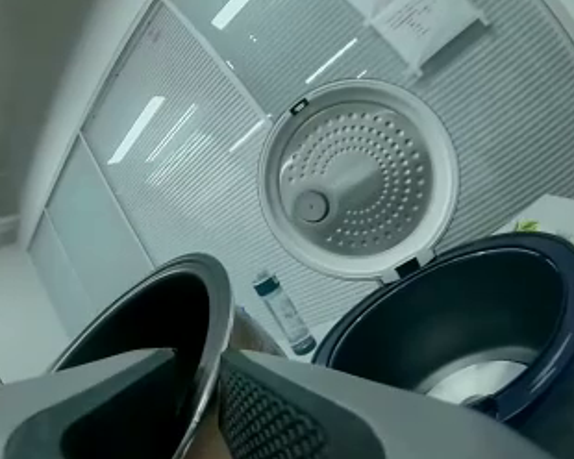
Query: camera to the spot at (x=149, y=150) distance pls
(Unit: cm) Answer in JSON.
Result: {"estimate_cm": 136.0}
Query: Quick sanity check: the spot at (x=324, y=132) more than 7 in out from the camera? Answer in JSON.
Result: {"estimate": true}
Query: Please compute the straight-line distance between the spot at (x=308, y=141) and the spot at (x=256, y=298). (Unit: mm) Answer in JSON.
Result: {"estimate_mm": 1085}
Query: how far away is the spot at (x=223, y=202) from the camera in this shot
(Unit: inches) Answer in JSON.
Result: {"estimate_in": 50.6}
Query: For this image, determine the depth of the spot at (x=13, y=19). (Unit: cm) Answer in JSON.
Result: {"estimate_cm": 116.6}
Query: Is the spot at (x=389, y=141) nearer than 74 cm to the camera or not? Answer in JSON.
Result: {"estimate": true}
